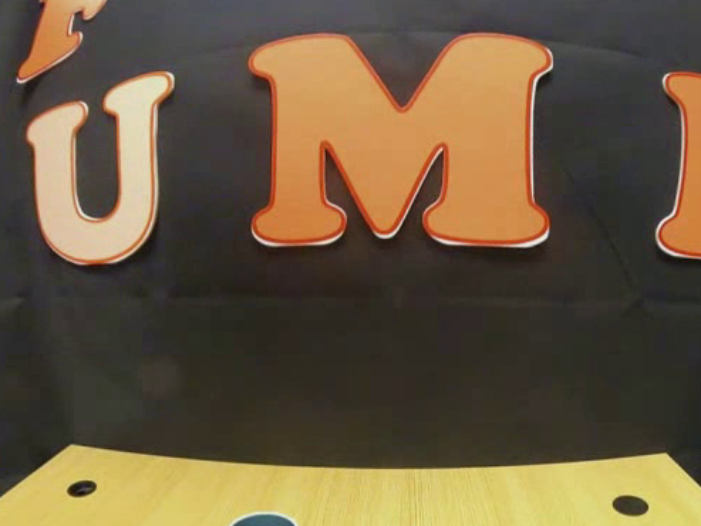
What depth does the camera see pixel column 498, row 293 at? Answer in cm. Estimated at 54 centimetres.
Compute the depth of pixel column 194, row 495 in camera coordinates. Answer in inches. Roughly 22 inches from the viewpoint.
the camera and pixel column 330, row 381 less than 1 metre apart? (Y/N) Y
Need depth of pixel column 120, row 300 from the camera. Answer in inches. Looks like 24 inches.
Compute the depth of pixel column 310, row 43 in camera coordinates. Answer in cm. 51 centimetres, roughly.
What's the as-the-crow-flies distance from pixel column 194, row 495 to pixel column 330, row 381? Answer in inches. approx 11 inches
